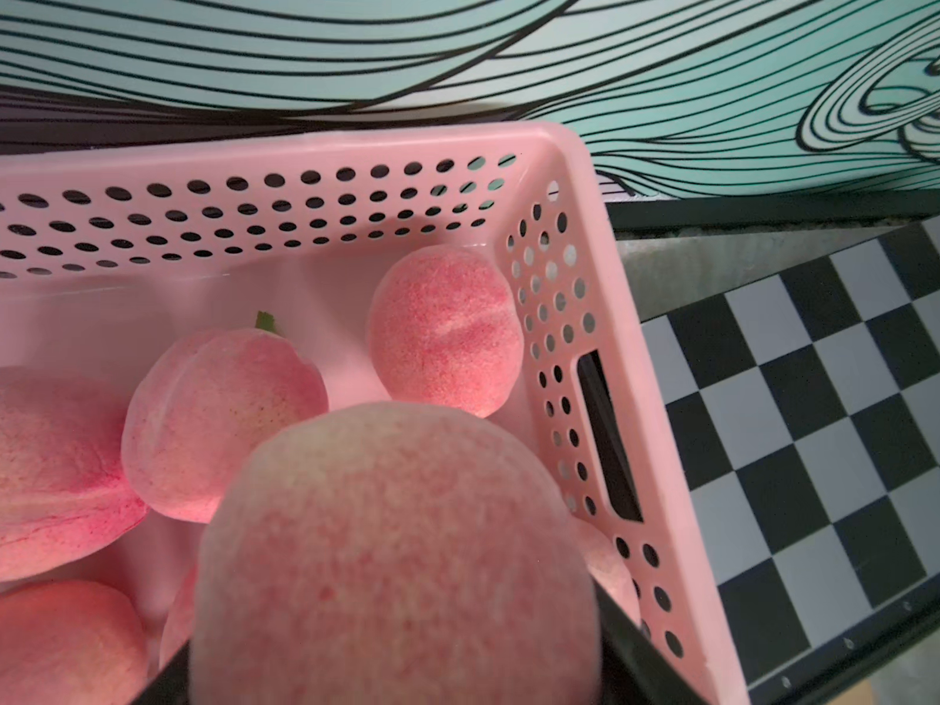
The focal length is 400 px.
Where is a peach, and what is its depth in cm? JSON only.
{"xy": [445, 329], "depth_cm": 15.8}
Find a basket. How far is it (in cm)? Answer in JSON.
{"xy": [46, 260], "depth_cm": 17.9}
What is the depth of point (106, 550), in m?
0.181
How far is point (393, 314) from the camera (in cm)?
16.5
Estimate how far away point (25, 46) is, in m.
0.147
